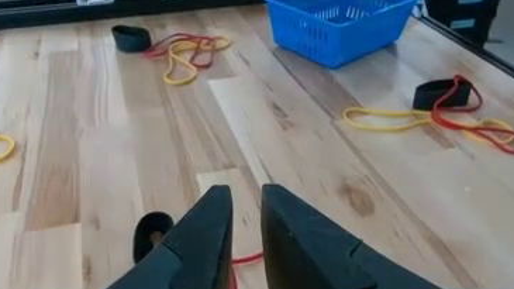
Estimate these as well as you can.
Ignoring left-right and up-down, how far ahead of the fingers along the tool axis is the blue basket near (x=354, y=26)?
38.3 cm
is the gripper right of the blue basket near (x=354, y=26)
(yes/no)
no
